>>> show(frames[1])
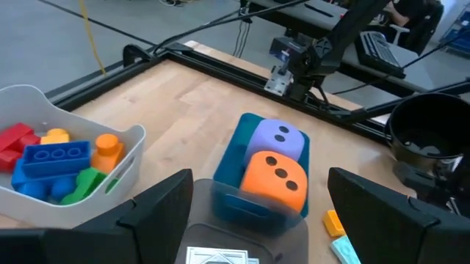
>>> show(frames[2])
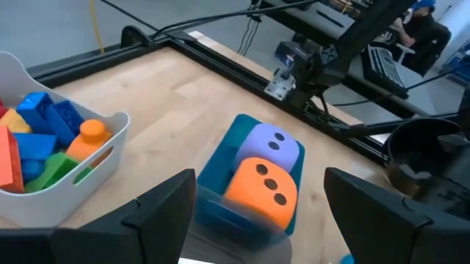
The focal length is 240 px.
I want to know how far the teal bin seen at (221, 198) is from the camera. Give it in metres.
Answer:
Around 0.253 m.
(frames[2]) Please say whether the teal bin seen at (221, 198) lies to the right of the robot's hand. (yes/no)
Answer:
no
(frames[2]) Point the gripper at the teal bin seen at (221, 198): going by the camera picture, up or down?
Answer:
Needs to go down.
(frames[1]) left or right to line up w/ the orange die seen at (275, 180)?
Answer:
Right, I think.
